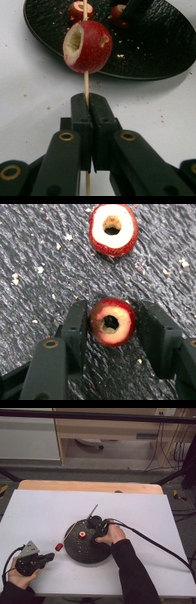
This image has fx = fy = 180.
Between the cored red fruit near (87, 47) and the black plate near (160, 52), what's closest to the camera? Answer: cored red fruit
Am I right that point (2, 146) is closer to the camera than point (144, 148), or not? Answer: no
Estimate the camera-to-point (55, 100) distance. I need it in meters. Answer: 0.153
